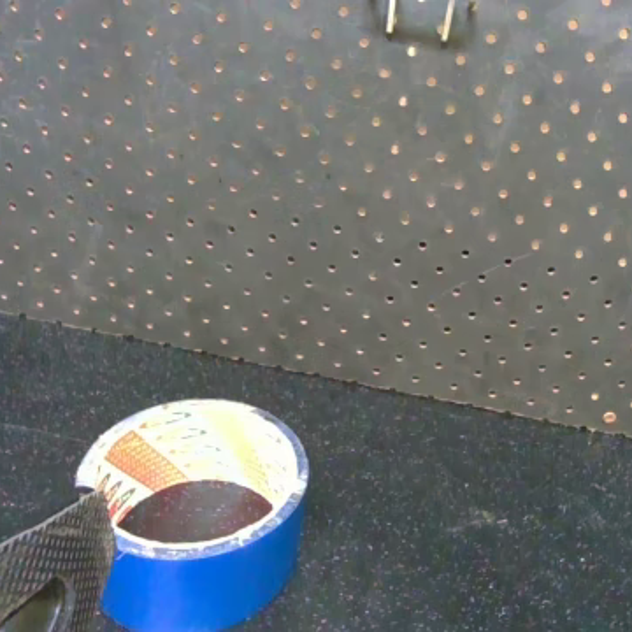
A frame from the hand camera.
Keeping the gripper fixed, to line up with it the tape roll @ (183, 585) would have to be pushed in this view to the right.
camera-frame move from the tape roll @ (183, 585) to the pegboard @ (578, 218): 18 centimeters to the right, 16 centimeters up and 11 centimeters forward
